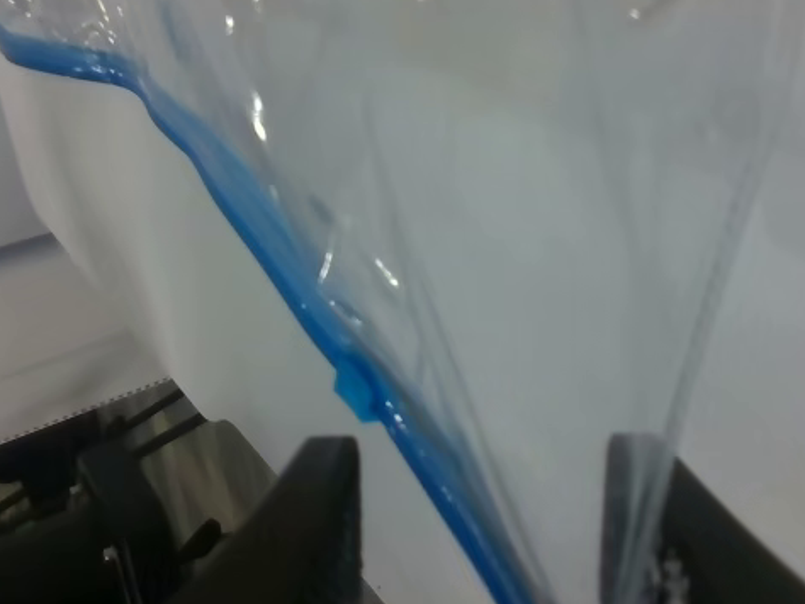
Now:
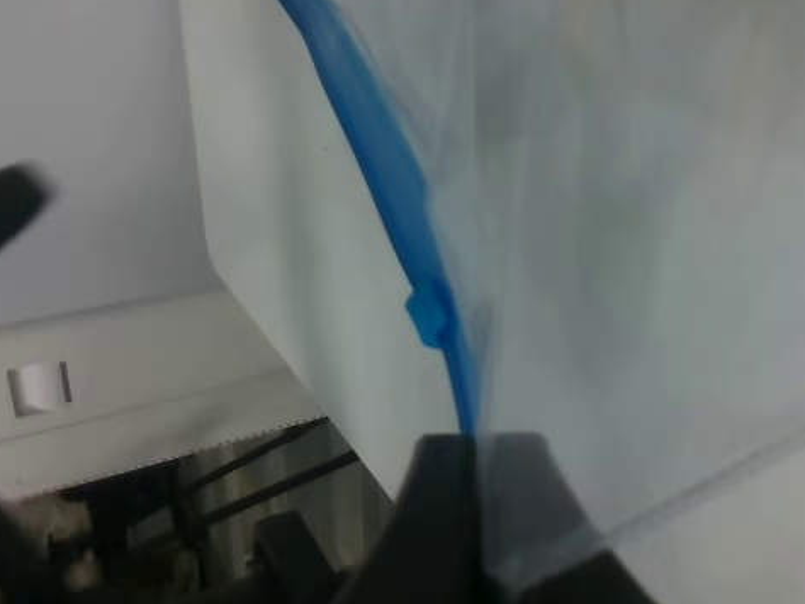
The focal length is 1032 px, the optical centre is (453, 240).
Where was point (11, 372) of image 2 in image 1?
out of view
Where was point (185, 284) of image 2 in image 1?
[17, 236]
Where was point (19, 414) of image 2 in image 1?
out of view
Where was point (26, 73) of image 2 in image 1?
out of view
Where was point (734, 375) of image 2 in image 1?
[390, 230]
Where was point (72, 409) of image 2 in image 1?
out of view
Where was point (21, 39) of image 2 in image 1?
out of view
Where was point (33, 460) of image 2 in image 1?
out of view
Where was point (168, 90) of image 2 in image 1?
out of view
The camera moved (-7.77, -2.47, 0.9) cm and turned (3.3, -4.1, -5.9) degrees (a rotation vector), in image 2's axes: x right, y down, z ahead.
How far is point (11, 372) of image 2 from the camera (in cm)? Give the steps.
Match in image 1: out of view, so can't triangulate
Depth by eye ≈ 136.6 cm
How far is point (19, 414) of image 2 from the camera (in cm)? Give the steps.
Match in image 1: out of view, so can't triangulate
Depth by eye ≈ 140.5 cm
